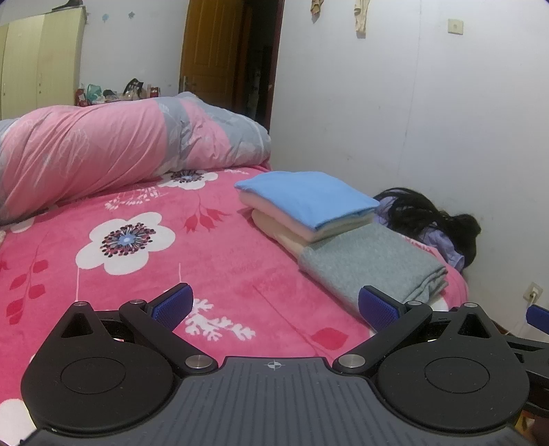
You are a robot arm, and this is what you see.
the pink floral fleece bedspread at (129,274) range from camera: 16.8 in.
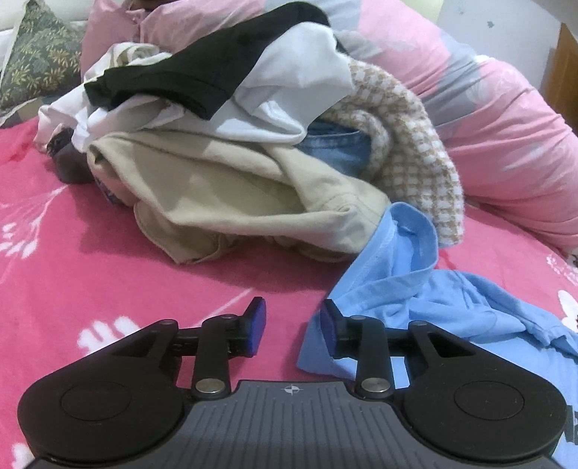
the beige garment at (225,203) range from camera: 6.6 in.
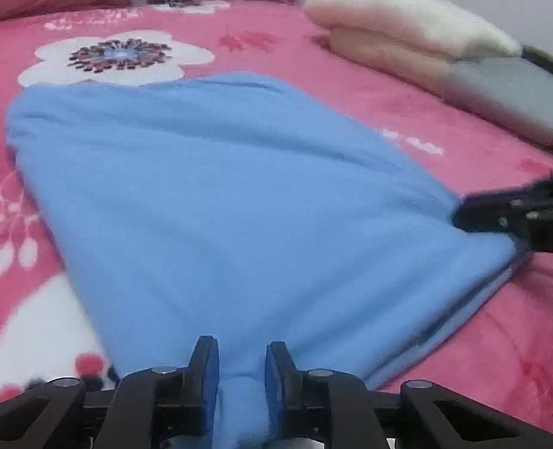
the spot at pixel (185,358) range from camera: 5.8 in.
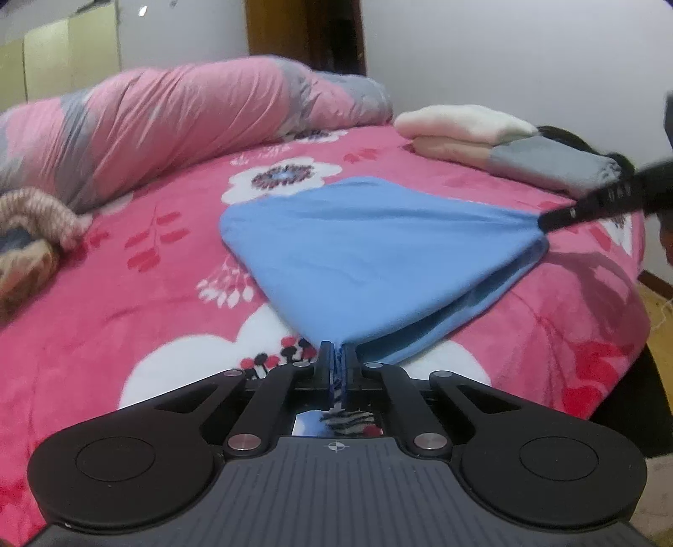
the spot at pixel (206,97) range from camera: 24.8 in.
